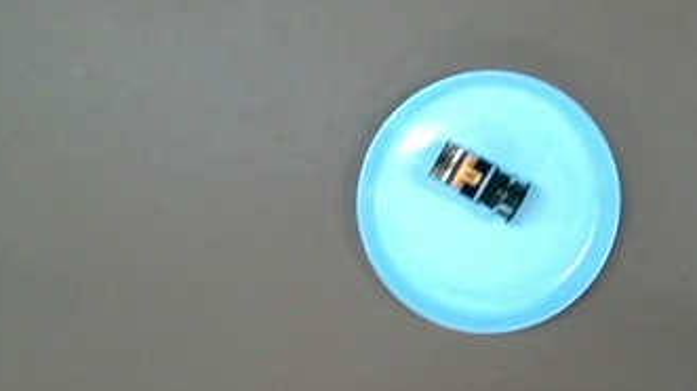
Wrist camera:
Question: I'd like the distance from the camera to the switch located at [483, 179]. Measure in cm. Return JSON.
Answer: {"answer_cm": 55.9}

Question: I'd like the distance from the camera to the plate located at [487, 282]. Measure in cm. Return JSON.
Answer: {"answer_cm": 59.4}

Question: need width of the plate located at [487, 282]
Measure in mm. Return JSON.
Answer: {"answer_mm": 188}

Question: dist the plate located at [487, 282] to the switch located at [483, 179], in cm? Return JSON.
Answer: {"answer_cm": 8.0}

